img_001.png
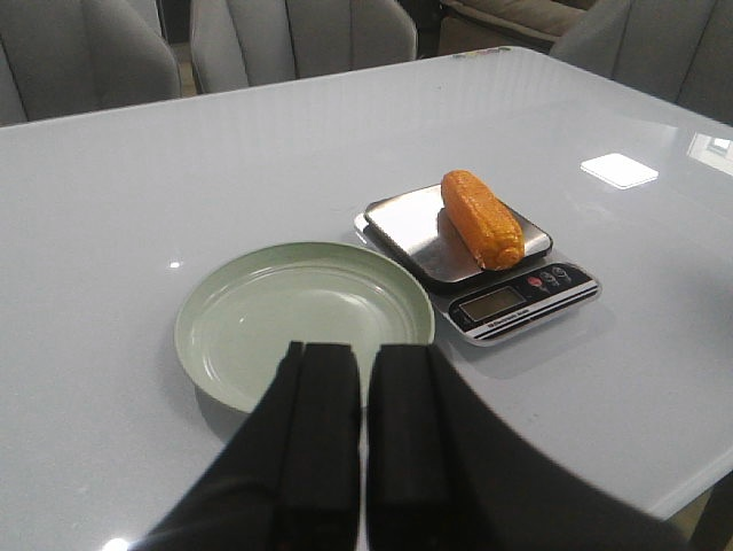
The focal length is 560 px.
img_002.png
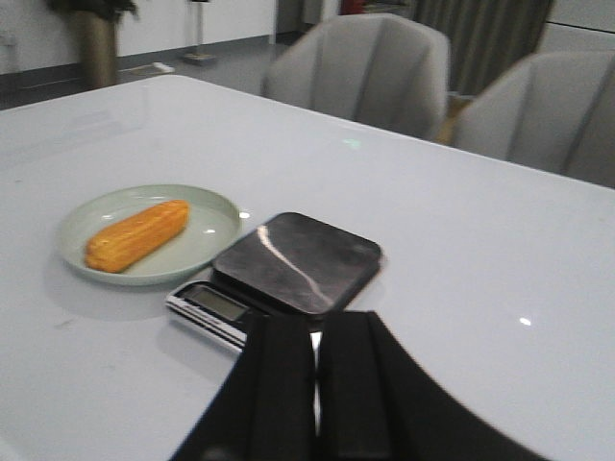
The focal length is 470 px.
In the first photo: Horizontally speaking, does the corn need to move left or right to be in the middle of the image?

left

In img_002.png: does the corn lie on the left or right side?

left

